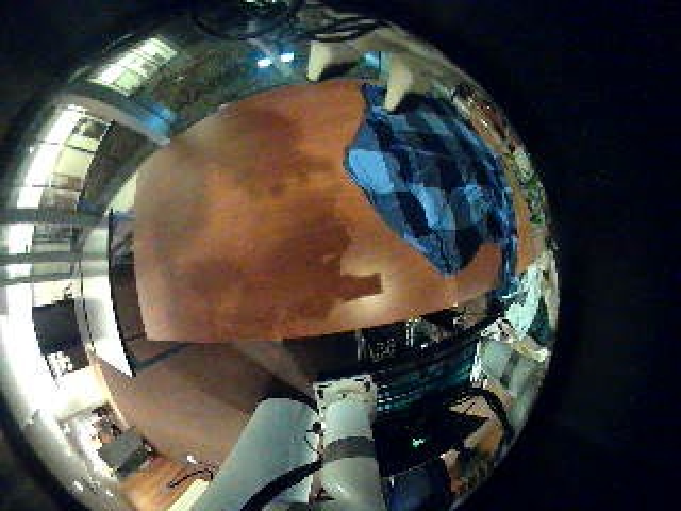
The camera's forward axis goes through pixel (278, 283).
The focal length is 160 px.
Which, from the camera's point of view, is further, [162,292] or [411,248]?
[162,292]

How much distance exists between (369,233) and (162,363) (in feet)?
6.803

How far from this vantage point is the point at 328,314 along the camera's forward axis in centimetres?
25.3

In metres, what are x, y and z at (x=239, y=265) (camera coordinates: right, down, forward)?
(-0.070, -0.034, 0.289)

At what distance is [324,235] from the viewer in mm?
247

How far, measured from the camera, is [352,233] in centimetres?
23.5

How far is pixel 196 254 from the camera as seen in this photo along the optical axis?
0.315 metres

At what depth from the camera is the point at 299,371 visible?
1.022 metres

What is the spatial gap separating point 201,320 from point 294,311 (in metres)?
0.206

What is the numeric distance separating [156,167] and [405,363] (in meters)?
0.867

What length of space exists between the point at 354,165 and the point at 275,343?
1055mm

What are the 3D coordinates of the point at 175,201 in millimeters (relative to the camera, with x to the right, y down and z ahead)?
(-253, -205, 327)

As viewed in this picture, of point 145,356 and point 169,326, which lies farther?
point 145,356

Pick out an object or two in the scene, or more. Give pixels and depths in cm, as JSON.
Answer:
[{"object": "wooden table", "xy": [256, 213], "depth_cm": 27.4}]

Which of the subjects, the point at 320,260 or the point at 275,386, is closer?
the point at 320,260

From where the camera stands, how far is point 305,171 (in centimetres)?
24.5

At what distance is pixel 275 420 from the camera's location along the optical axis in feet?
2.558

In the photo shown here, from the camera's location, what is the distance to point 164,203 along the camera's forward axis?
339 mm
